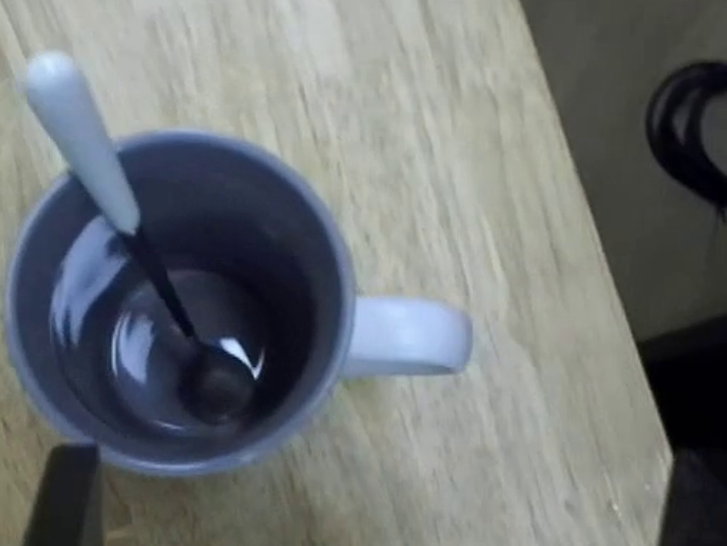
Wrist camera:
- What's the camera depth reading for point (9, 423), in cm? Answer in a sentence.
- Point (9, 423) has a depth from the camera of 35.8 cm.
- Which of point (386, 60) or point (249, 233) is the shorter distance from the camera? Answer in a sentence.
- Between point (249, 233) and point (386, 60), the nearer to the camera turns out to be point (249, 233).
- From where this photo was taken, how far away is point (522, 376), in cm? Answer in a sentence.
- The distance from the camera to point (522, 376) is 38.5 cm.
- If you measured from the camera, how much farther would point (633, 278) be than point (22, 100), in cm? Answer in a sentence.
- From the camera, point (633, 278) is more distant than point (22, 100) by 80.0 cm.
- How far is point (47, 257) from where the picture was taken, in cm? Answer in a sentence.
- The camera sees point (47, 257) at a depth of 26.1 cm.
